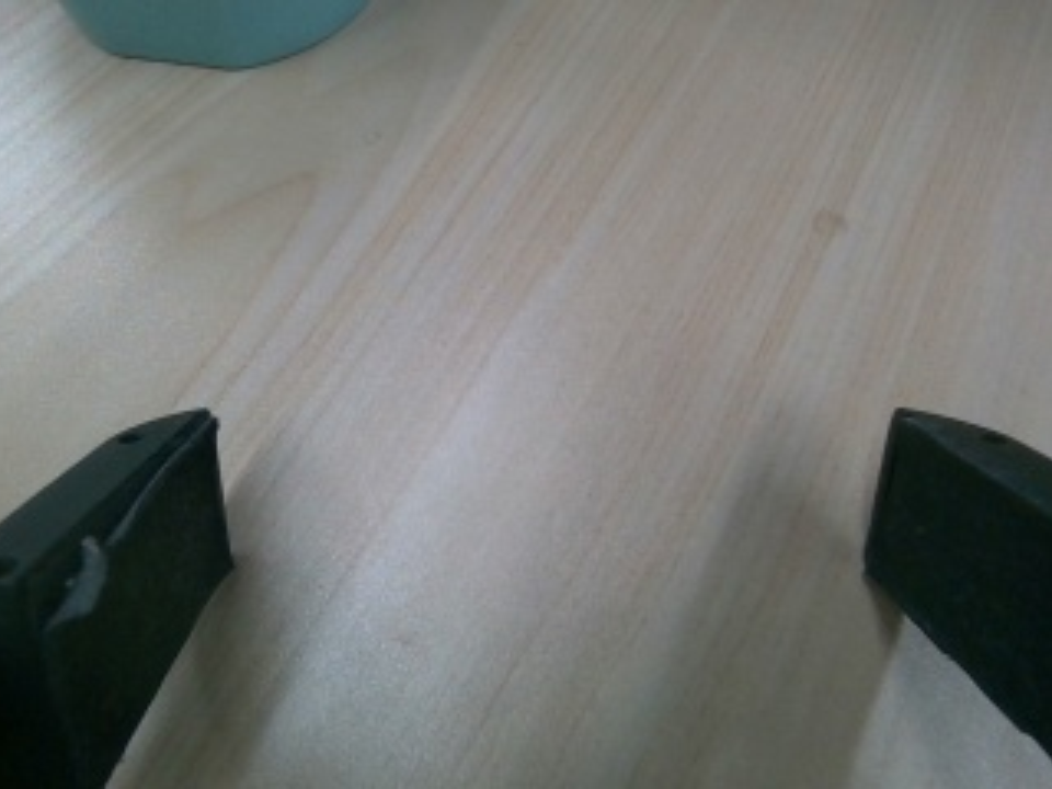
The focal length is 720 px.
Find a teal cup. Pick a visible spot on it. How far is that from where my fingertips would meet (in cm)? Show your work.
Where the fingertips would meet: pixel (534, 442), depth ≈ 11.4 cm
Teal cup: pixel (179, 41), depth ≈ 14.2 cm
Ahead = object depth - fingertip depth = 14.2 - 11.4 = 2.8 cm
Right of the fingertips ≈ -6.9 cm
Down from the fingertips ≈ -7.8 cm
Total distance = √(ahead² + right² + down²) = √(2.8² + (-6.9)² + (-7.8)²) = 10.8 cm
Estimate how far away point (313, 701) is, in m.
0.091
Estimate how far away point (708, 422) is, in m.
0.109
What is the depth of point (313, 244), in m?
0.125
